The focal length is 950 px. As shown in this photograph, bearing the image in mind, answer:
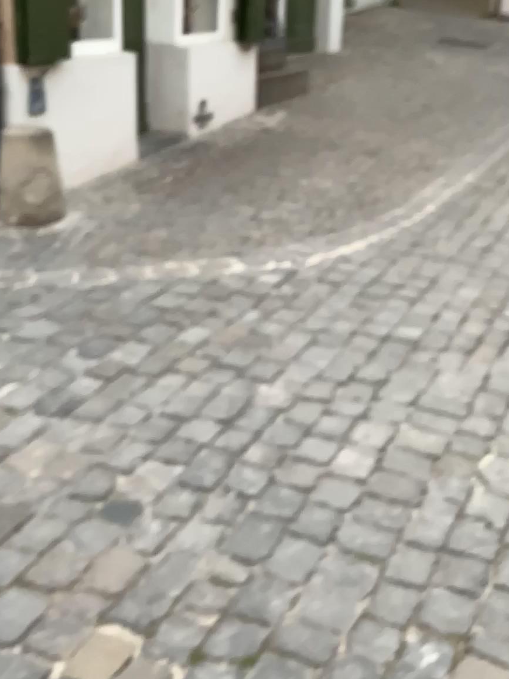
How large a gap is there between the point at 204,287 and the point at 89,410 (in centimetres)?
112

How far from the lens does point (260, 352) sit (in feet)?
11.5

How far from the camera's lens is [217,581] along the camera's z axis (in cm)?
234

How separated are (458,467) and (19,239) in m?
2.63

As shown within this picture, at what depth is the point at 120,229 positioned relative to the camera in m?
4.75

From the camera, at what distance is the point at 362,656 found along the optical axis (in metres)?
2.13

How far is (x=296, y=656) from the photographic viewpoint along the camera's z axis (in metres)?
2.13

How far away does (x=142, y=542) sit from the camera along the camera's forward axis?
2477 mm

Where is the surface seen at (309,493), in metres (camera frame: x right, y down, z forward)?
(0.15, 0.43, 2.67)

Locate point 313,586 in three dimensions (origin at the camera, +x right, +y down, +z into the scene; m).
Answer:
(0.14, 0.59, 2.34)

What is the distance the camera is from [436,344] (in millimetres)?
3627

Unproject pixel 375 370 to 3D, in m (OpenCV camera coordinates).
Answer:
(0.43, 0.11, 3.40)

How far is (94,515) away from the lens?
8.46ft

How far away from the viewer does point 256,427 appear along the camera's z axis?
3.01 metres
